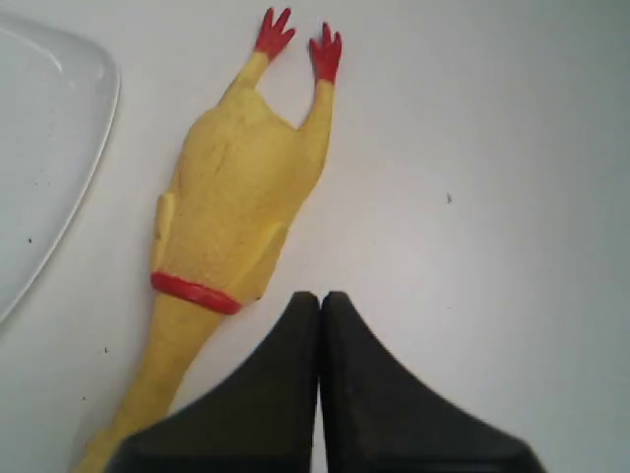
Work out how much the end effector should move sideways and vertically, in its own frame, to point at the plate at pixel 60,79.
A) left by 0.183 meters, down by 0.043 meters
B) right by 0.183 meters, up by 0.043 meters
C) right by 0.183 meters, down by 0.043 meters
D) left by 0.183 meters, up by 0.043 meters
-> D
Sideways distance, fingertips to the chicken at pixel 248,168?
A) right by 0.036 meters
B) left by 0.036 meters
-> B
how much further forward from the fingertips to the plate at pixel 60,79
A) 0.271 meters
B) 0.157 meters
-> A
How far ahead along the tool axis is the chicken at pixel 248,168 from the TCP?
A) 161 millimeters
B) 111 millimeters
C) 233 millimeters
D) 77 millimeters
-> A
